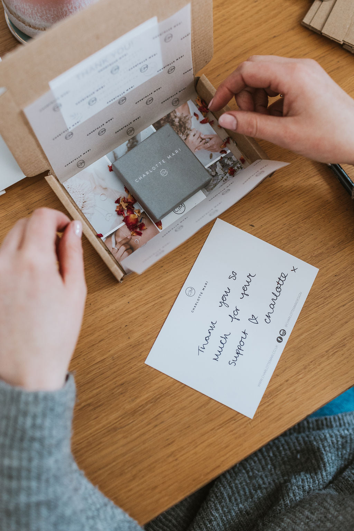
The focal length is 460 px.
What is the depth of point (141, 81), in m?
0.45
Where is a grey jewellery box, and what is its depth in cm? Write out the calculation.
Pixel: (162, 172)
Edge pixels: (113, 166), (210, 179)
Size in the image = √((210 - 113)² + (179 - 166)²) = 98 px
True size ≈ 10.0 cm
Depth = focal length · true size / size in the image = 460 · 10.0 / 98 = 46.9 cm
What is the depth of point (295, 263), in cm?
49.2
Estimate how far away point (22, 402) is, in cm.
37.4
